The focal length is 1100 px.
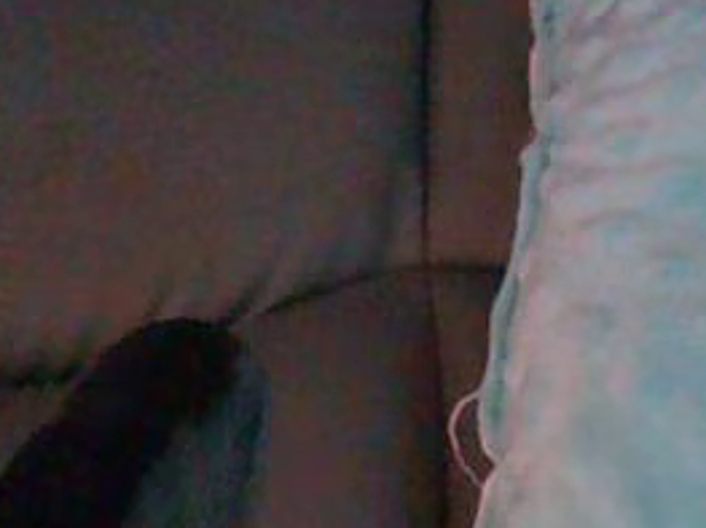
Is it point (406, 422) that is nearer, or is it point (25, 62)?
point (406, 422)

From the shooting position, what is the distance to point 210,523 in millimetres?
87

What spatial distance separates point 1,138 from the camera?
402 mm

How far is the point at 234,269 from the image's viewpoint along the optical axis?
375 mm

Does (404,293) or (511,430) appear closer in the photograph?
(511,430)

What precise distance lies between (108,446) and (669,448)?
0.178 m

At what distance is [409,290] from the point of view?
364 mm

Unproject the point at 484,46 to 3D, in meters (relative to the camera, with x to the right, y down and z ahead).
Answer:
(0.048, -0.079, 0.398)

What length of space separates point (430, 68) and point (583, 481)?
0.204 meters

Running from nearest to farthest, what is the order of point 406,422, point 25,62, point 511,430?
point 511,430, point 406,422, point 25,62

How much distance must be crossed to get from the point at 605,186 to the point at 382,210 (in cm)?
11.7

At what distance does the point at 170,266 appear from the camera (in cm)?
37.7

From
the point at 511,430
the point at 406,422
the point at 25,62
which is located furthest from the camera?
the point at 25,62

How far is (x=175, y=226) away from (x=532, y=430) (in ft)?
0.559

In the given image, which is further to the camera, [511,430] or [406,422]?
[406,422]

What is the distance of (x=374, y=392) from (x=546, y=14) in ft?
0.421

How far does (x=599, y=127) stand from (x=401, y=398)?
0.108m

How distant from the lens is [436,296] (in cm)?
36.1

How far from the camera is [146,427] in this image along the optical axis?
8.3cm

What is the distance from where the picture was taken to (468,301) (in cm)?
35.7

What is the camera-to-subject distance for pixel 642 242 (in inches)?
10.30

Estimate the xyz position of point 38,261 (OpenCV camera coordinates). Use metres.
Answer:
(-0.102, 0.000, 0.383)

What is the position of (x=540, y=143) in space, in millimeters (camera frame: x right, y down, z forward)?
(54, -34, 308)
